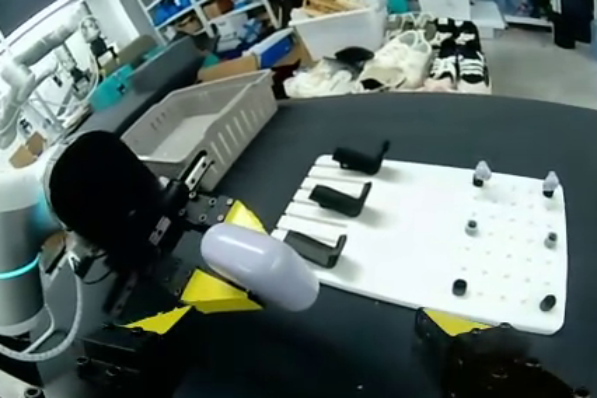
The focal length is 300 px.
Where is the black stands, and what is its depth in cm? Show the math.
Position in the image: (337, 198)
Opposite edges: (314, 202), (365, 200)
Size in pixels = sqrt((365 - 314)**2 + (202 - 200)**2) = 51 px
Real size ~ 5.3 cm
Depth = focal length * real size / size in pixels = 300 * 5.3 / 51 = 31.2 cm
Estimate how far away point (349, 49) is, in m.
0.90
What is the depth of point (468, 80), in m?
0.72
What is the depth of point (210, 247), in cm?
11.8
